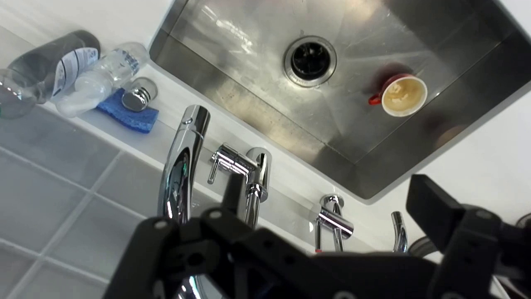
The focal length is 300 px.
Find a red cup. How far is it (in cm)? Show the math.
Pixel: (402, 97)
Endpoints: (386, 82), (417, 111)
Size in pixels = sqrt((417 - 386)^2 + (111 - 82)^2) = 42 px
True size: about 9.7 cm
Distance from the camera = focal length * true size / size in pixels = 300 * 9.7 / 42 = 69.3 cm
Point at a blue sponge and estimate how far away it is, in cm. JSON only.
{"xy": [128, 114], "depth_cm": 50.6}
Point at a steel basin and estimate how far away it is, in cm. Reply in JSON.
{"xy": [364, 37], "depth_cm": 64.5}
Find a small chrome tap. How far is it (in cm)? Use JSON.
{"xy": [334, 220], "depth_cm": 60.7}
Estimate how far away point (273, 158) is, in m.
0.624
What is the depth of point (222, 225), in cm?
10.8
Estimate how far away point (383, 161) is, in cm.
73.9
